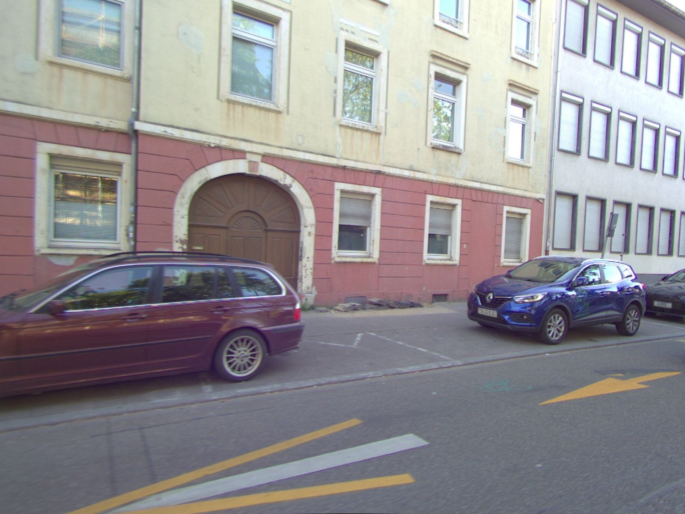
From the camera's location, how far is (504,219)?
14129 mm

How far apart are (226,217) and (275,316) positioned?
15.1 feet

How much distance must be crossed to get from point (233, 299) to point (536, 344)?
215 inches

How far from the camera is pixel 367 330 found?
8.12m

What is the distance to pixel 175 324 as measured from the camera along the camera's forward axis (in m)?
4.63

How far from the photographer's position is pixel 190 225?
896 centimetres

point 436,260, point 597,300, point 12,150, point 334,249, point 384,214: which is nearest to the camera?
point 12,150

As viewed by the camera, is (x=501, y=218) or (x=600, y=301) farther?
(x=501, y=218)

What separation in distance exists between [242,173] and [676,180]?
20.3 m

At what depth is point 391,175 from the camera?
37.1ft

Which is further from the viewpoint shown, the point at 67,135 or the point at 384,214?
the point at 384,214

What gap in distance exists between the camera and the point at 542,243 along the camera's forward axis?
1488cm

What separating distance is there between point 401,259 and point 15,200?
851 cm

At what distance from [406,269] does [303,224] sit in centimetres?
341

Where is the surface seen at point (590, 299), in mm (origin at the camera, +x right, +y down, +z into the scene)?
(5043, 826, 8447)

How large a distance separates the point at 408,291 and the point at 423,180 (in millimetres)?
3046

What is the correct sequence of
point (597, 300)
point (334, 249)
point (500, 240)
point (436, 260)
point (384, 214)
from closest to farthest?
1. point (597, 300)
2. point (334, 249)
3. point (384, 214)
4. point (436, 260)
5. point (500, 240)

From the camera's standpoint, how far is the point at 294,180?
9.85 m

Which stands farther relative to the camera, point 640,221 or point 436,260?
point 640,221

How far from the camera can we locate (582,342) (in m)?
7.97

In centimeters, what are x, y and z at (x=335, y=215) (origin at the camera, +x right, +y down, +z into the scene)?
(-16, -98, 1051)

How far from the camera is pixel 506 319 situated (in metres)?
7.82

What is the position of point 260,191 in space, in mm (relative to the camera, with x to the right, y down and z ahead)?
(-1859, -1435, 9703)
